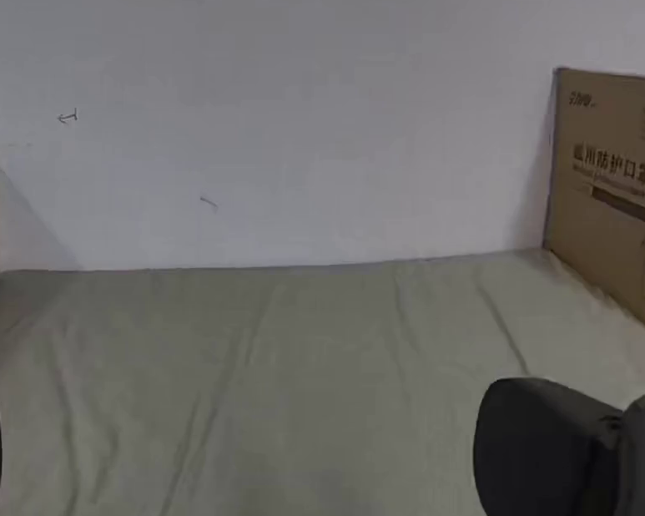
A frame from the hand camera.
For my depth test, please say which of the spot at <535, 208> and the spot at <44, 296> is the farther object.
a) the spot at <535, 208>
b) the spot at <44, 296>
a
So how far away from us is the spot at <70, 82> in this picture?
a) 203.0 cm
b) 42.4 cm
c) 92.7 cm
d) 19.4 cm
c
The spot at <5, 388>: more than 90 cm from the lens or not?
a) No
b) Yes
a
